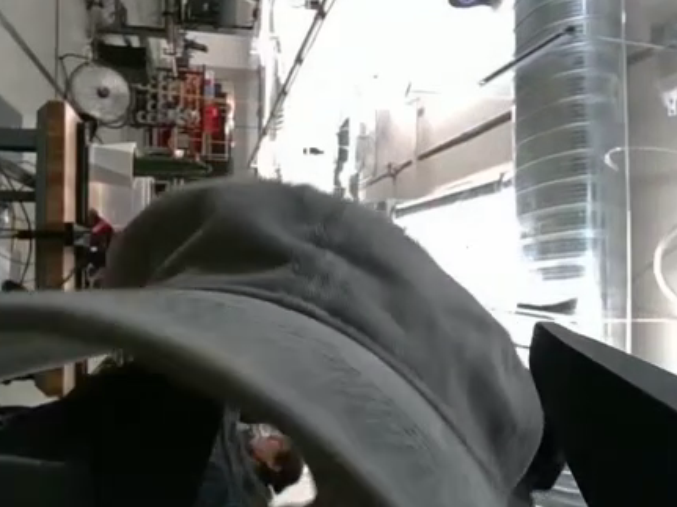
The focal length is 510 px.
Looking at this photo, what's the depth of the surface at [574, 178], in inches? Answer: Roughly 99.7 in from the viewpoint.
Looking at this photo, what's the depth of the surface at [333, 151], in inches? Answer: Roughly 213.0 in from the viewpoint.
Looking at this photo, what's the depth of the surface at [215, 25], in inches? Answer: Roughly 210.2 in from the viewpoint.
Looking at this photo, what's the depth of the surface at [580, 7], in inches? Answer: Roughly 96.2 in from the viewpoint.
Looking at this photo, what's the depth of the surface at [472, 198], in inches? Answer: Roughly 149.5 in from the viewpoint.
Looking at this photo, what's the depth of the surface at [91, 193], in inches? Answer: Roughly 60.4 in from the viewpoint.
